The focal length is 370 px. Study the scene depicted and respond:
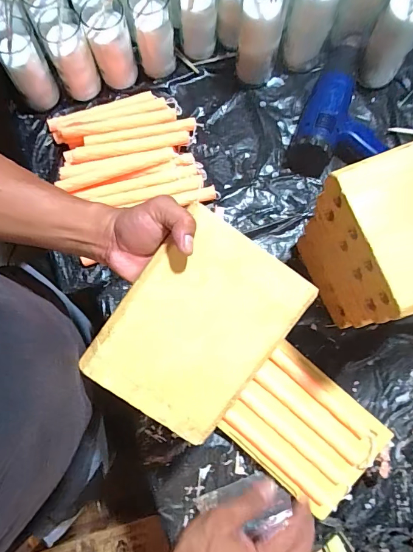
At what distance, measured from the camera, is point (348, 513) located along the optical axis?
0.53 metres

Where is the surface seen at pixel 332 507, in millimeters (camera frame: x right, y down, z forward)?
(174, 321, 510)

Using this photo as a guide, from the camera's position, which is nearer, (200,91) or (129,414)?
(200,91)

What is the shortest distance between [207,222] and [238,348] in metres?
0.13

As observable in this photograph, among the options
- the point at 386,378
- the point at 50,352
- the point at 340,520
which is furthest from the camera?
the point at 386,378

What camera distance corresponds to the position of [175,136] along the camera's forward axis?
632mm

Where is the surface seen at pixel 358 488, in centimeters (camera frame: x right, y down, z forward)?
(22.4, 31.4, 54.5)

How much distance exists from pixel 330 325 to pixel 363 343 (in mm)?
56

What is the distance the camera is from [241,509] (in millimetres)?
349

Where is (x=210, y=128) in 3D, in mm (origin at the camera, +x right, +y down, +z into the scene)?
(7, -262, 680)

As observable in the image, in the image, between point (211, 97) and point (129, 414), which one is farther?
point (129, 414)

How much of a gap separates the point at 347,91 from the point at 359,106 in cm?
8.0

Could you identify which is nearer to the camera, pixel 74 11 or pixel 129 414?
pixel 74 11

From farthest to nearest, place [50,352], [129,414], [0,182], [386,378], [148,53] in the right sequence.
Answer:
[129,414]
[148,53]
[386,378]
[0,182]
[50,352]

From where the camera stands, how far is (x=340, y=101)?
625 mm

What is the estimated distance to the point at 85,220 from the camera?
1.216 feet

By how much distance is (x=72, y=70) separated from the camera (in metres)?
0.62

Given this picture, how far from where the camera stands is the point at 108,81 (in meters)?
0.69

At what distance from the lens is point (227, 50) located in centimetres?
71.7

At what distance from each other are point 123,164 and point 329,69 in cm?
41.4

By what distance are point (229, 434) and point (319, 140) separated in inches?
18.54

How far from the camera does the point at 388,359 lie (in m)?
0.59

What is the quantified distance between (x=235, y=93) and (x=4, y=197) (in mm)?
496
